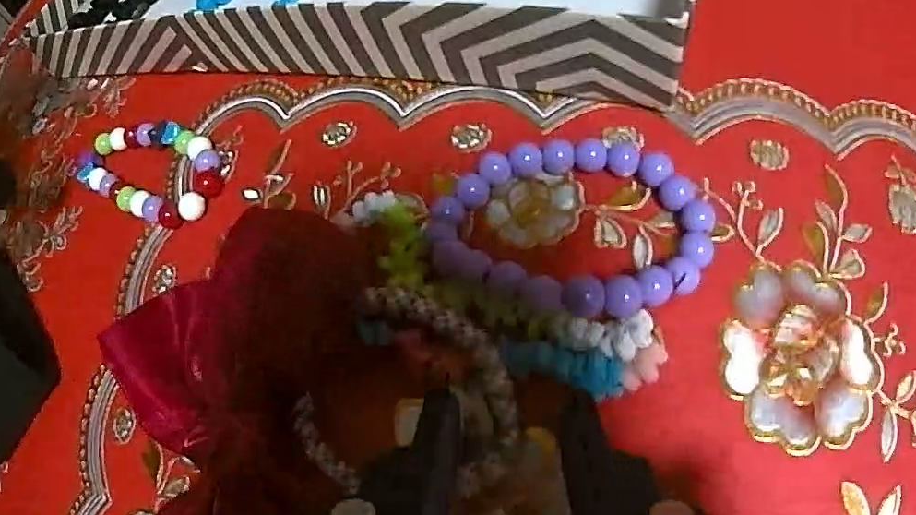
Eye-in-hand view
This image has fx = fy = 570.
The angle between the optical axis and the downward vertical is 28 degrees.
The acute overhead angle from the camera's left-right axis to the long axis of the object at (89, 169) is 29 degrees.
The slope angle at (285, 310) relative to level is 16 degrees.
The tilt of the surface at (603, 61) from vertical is 3 degrees.
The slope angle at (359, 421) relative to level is 0 degrees.
